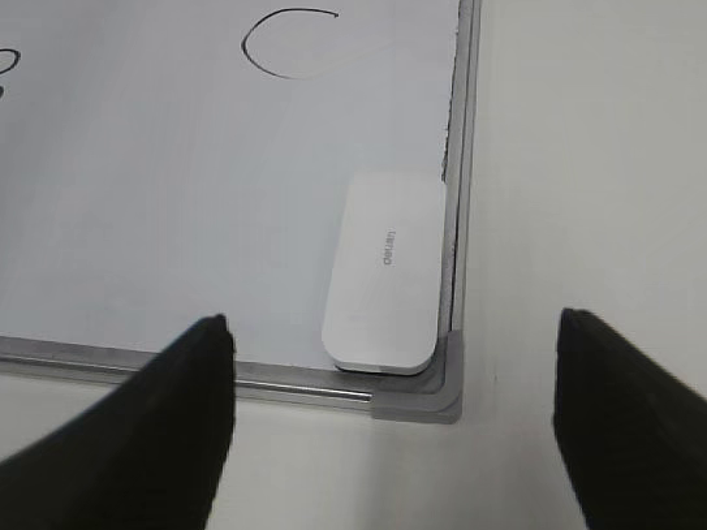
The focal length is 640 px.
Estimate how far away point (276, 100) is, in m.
0.472
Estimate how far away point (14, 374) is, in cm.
34.8
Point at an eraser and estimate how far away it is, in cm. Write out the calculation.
Pixel: (384, 271)
Opposite edges: (332, 267), (442, 275)
Size in pixels = √((442 − 332)² + (275 − 267)²) = 110 px
Physical size ≈ 6.1 cm
Distance = focal length × physical size ÷ size in pixels = 640 × 6.1 ÷ 110 = 35.5 cm
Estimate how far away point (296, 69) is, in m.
0.493
